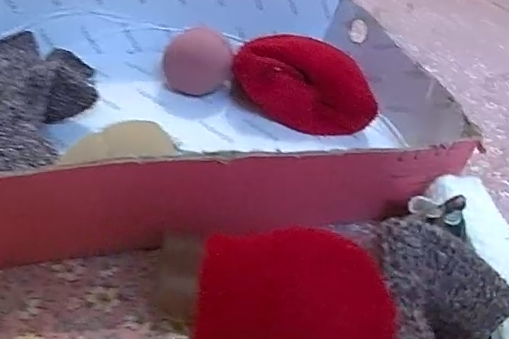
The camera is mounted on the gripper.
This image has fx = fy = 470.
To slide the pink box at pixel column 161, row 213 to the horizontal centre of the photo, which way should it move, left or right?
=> right
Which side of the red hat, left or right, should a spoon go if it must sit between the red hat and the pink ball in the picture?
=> left
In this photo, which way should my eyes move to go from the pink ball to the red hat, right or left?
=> right
